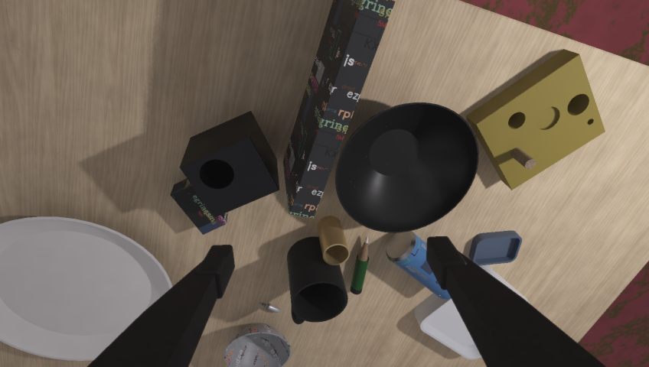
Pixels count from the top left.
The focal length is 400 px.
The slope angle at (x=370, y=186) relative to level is 39 deg.
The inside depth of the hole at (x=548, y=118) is 0.2 inches.
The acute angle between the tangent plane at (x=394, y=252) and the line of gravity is 0 deg.
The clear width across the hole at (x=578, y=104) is 1.1 inches.
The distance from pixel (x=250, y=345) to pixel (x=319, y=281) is 10.1 inches.
